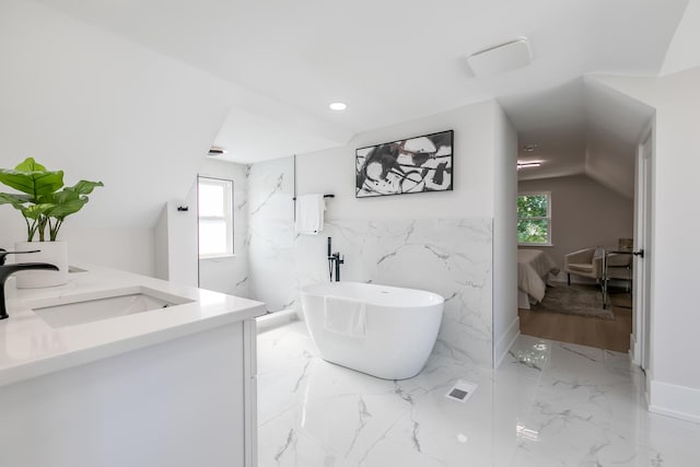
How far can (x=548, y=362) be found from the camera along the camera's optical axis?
107 inches

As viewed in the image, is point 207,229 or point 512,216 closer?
point 512,216

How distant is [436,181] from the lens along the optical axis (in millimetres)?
2852

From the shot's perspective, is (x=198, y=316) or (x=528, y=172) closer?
(x=198, y=316)

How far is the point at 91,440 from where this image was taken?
688 mm

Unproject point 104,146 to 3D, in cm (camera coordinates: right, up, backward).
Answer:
(-169, 60, -220)

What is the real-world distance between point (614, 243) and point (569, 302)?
2.15 m

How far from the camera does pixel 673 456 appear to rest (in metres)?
1.62

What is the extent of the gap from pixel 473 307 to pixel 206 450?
231cm

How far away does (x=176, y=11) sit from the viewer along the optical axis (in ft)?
5.11

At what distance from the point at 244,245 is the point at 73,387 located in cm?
407

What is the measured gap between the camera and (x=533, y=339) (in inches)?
128

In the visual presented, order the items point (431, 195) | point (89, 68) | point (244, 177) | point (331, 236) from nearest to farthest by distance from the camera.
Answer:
1. point (89, 68)
2. point (431, 195)
3. point (331, 236)
4. point (244, 177)

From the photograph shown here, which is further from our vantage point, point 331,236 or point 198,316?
point 331,236

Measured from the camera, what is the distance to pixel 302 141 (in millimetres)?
3430

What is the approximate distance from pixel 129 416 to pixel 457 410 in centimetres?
191

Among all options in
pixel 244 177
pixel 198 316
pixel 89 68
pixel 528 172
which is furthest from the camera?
pixel 528 172

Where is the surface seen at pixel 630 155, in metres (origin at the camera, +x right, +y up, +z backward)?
(2.97, 0.82, -3.39)

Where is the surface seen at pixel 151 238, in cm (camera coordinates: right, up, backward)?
(-196, -5, -317)

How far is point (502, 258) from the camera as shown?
290 cm

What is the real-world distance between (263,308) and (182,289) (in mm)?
441

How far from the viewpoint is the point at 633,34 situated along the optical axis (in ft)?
5.48

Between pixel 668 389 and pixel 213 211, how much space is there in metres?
4.68
